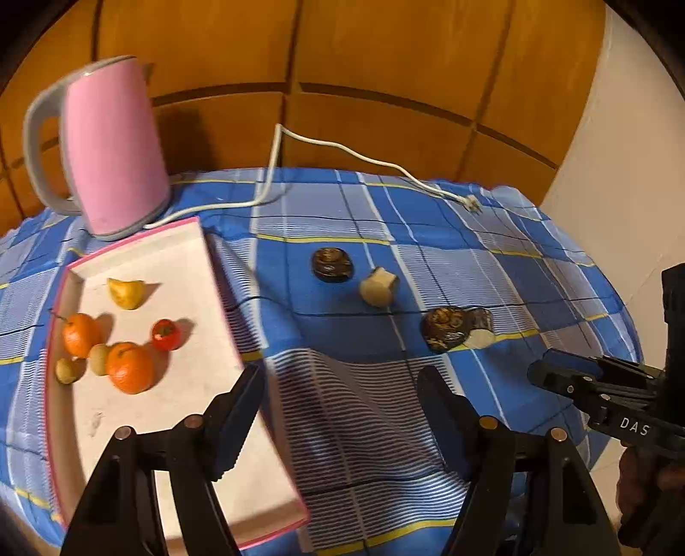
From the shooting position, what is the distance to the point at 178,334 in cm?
17.7

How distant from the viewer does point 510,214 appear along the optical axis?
0.49 meters

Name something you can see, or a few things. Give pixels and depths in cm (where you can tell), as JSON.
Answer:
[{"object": "red tomato", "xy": [165, 335], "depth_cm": 16.6}, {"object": "pink kettle", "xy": [113, 145]}, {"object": "yellow wedge", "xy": [125, 292], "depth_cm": 17.8}, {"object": "pink-rimmed white tray", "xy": [183, 257], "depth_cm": 24.8}]

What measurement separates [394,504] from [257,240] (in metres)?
0.28

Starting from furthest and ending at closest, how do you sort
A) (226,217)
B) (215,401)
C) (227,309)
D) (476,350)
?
1. (226,217)
2. (476,350)
3. (227,309)
4. (215,401)

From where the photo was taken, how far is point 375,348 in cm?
22.4

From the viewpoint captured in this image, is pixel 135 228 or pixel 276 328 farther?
pixel 135 228

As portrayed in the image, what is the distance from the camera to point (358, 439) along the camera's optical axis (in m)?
0.15

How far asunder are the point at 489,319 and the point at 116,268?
0.41 meters

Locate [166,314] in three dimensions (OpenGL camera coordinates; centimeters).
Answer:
(-15.7, -1.5, -20.1)

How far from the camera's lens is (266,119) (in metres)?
0.36

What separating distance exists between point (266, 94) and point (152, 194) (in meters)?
0.25

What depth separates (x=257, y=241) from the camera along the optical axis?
0.28 metres

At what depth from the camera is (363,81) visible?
33.8cm

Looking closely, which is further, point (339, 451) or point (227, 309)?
point (227, 309)

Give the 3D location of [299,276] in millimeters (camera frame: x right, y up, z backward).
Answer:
(-41, 22, -261)

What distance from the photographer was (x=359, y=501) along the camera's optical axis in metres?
0.14

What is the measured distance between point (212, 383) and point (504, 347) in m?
0.29
